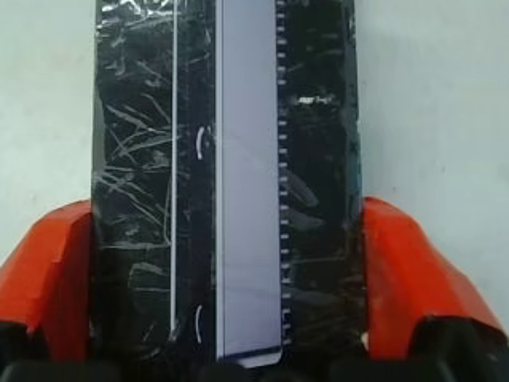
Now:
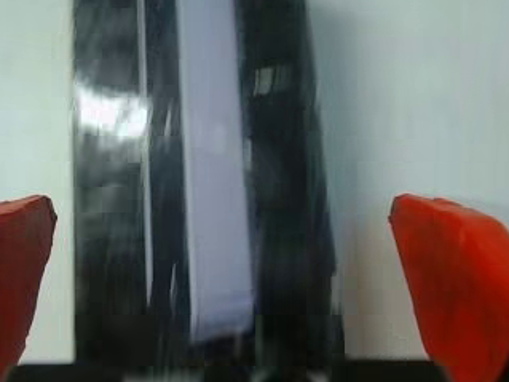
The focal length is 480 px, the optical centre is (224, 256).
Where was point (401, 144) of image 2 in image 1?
[393, 89]
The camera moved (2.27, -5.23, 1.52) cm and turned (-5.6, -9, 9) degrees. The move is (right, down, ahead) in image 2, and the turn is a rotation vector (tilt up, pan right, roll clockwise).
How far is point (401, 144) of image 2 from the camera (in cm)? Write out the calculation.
Same point in image 1: (393, 89)
Lens distortion: small
Corrected for the turn = (393, 89) rotated by (5.6, 9, -9) degrees = (457, -13)
Shift in y = -13 − 144 = -157 px
Pixels from centre = -13 − 256 = -269 px
Depth = (focal length × move down − pixels from centre × move ahead) ÷ shift = (480 × (-5.23) − (-269) × 1.52) ÷ (-157) = (-2510.4 − (-408.88)) ÷ (-157) = -2101.52 ÷ (-157) = 13.4 cm
